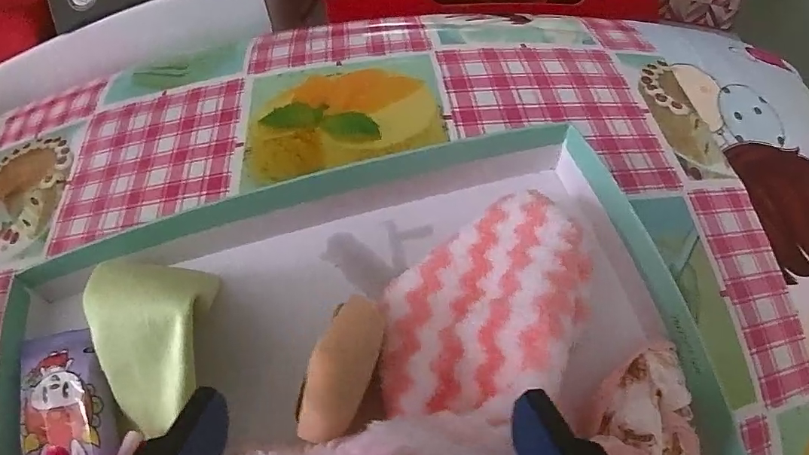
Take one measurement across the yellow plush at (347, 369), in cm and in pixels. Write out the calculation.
Actual size ~ 2.1 cm
Opposite edges: (307, 364), (374, 374)
Apparent size = sqrt((374 - 307)**2 + (374 - 364)**2) = 68 px
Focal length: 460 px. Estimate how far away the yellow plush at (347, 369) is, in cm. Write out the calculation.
Depth = focal length * actual size / apparent size = 460 * 2.1 / 68 = 14.2 cm
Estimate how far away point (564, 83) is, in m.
0.25
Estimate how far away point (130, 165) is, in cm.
25.5
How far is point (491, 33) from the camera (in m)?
0.28
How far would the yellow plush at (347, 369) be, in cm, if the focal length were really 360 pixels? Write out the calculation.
Depth = focal length * actual size / apparent size = 360 * 2.1 / 68 = 11.1 cm
